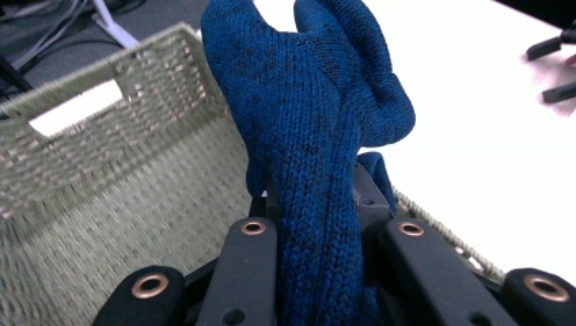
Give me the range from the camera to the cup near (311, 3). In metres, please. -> cup not found
Where in the image do you see a dark blue knitted garment, and how far from the camera (in metres)? -> (319, 122), 0.088 m
